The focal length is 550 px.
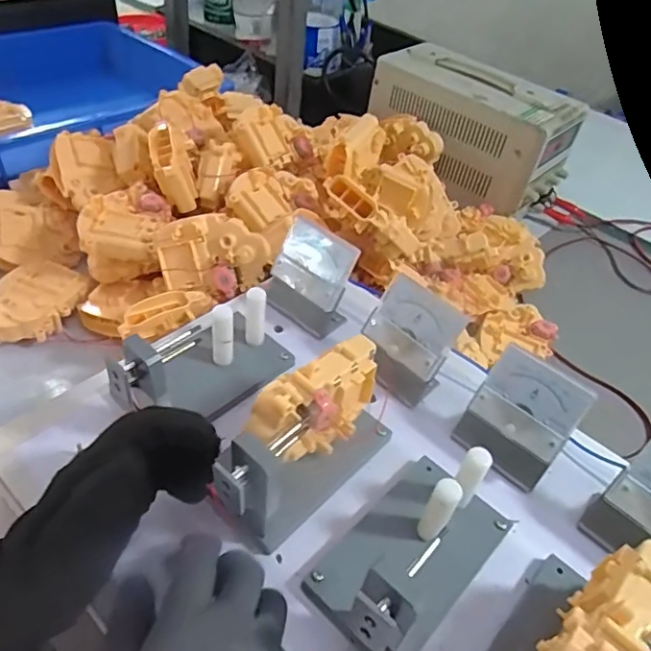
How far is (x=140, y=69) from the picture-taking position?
934mm

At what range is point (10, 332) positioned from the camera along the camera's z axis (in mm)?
477

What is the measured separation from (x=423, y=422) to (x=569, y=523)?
11.5 centimetres

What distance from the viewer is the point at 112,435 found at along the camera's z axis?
0.271 metres

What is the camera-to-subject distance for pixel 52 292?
0.519 metres

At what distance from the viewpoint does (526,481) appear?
1.221 ft

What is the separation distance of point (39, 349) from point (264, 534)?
30.8cm

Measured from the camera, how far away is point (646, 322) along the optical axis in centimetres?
82.8

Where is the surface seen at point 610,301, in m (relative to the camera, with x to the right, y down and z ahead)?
(0.448, -0.038, 0.857)

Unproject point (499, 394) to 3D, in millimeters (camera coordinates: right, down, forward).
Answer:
(117, 46, 367)

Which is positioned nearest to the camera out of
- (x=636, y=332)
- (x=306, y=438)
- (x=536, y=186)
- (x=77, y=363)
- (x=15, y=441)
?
(x=306, y=438)

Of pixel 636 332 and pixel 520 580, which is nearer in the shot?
pixel 520 580

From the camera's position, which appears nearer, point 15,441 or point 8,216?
point 15,441

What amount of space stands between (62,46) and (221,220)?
0.685 metres

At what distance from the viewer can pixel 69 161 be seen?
54.9 cm

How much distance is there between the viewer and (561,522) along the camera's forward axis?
1.177 ft

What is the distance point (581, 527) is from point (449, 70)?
602 millimetres

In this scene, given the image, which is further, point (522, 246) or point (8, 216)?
point (522, 246)

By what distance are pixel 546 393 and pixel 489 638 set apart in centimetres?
15.1

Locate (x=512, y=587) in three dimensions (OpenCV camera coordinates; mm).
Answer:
(111, 155, 323)

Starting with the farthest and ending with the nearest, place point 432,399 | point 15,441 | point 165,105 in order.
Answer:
point 165,105, point 432,399, point 15,441

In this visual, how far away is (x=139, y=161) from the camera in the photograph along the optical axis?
21.46 inches

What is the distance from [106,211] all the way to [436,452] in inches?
14.18
